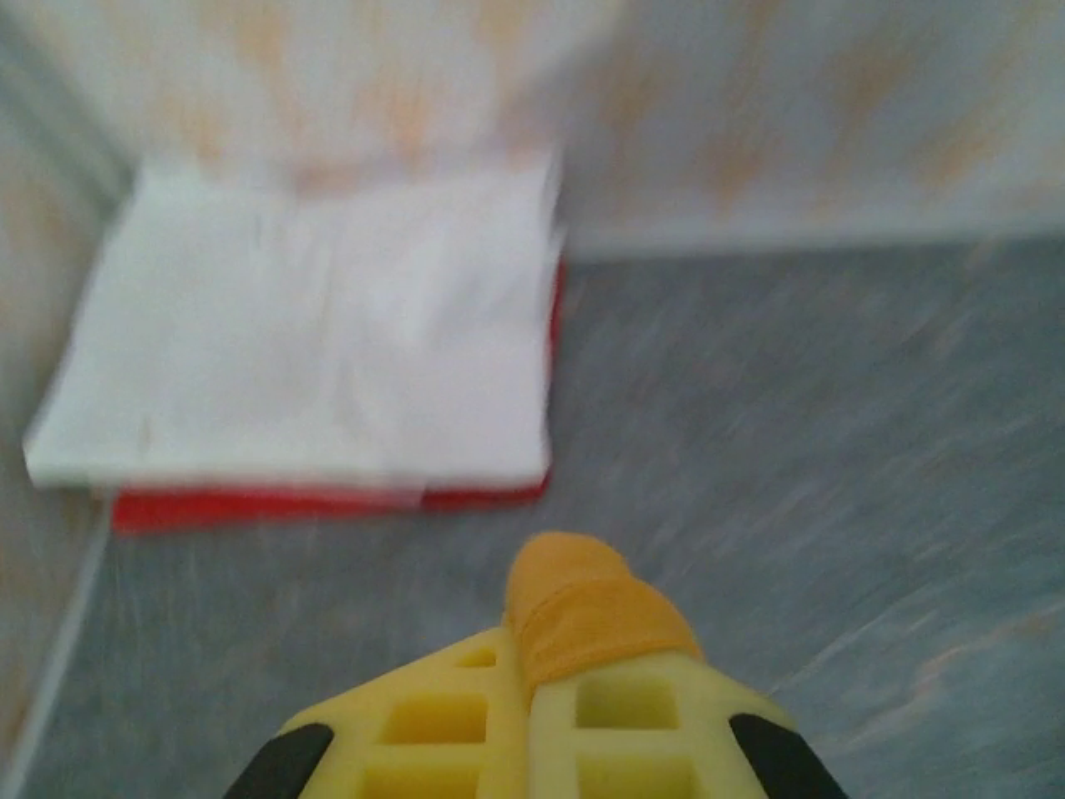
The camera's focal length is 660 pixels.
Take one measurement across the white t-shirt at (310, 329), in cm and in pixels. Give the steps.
True span ~ 30.1 cm
Edges: (74, 329), (549, 329)
Apparent span = 549 - 74 = 475 px
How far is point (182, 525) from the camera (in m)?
0.396
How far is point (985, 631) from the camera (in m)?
0.316
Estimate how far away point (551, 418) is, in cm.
40.2
